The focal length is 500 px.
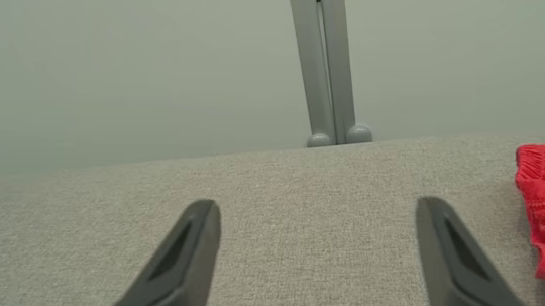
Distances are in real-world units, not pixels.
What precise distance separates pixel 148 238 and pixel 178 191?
6.7 centimetres

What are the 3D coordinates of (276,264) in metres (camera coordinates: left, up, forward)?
(-0.003, -0.066, 0.294)

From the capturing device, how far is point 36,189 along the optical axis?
454 millimetres

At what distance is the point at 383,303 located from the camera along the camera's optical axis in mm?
253

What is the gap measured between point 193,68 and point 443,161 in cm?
42.2

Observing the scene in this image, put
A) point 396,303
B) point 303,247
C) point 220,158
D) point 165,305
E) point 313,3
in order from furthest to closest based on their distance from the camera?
point 313,3 → point 220,158 → point 303,247 → point 396,303 → point 165,305

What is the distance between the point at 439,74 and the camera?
2.238 feet

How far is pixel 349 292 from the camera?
0.865 ft

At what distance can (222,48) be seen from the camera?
68.9 centimetres

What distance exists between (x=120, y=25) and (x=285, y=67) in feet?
0.743

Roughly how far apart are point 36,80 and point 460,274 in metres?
0.751

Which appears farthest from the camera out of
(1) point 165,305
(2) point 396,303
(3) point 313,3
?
(3) point 313,3

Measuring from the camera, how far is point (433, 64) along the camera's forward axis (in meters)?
0.676

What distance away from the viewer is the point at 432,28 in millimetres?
654

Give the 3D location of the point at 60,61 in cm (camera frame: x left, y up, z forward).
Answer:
(29.4, 12.7, 71.3)

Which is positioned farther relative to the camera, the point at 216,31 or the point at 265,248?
the point at 216,31

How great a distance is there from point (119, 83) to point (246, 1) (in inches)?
8.56

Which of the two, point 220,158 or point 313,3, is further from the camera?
point 313,3

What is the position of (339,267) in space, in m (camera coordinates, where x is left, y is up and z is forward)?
(-0.039, -0.066, 0.282)

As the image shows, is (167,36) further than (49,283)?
Yes

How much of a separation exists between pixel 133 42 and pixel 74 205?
0.346 m

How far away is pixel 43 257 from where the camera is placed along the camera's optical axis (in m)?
0.344

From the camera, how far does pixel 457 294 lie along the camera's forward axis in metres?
0.081
